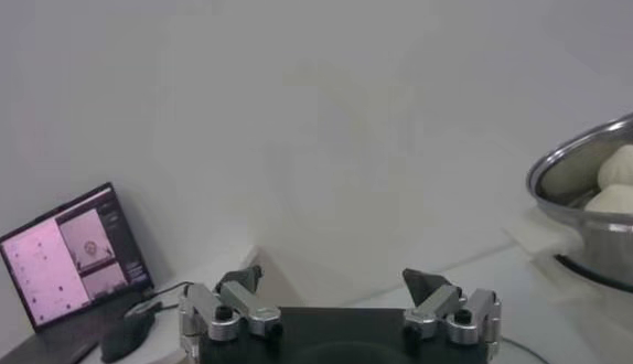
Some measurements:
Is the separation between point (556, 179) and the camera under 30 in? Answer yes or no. yes
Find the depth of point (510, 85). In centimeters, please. about 64.0 cm
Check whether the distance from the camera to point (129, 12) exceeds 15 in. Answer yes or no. yes
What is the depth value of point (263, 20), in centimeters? about 68.4 cm
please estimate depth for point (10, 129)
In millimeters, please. about 818 mm
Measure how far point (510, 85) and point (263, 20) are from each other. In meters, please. about 0.467 m
